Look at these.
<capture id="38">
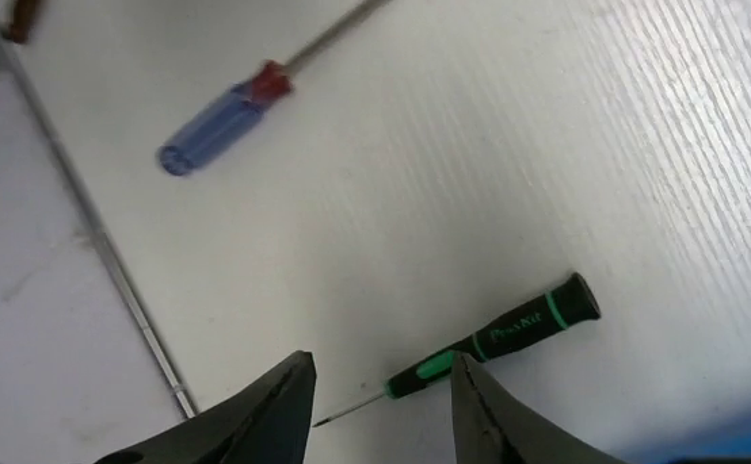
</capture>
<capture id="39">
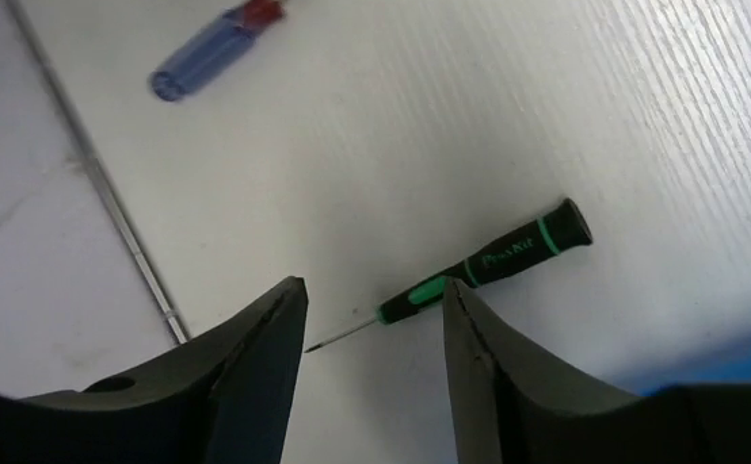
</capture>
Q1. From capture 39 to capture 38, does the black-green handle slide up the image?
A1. no

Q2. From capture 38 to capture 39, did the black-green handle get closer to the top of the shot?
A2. yes

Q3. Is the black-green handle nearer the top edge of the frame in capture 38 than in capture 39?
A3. no

